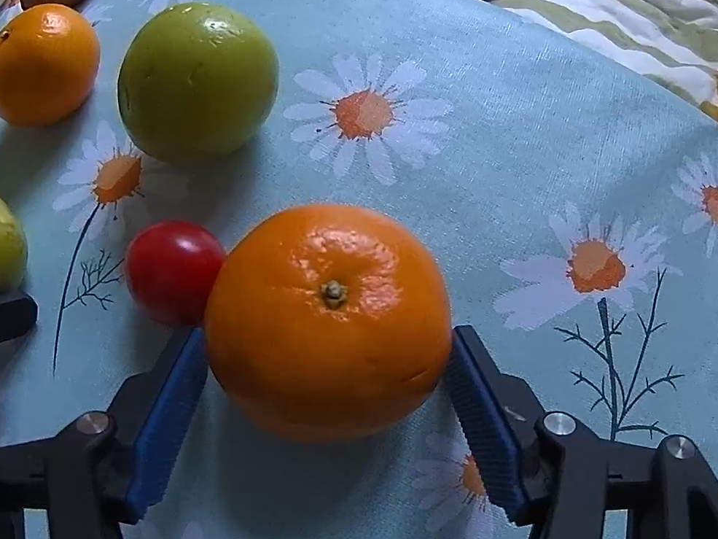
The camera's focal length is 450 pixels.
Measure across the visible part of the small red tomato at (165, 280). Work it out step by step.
True size ≈ 2.9 cm
Edge pixels: (152, 317), (188, 222)
Apparent size = √((188 − 152)² + (317 − 222)²) = 102 px
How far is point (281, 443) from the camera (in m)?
0.12
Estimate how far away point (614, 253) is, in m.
0.13
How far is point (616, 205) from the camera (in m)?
0.14
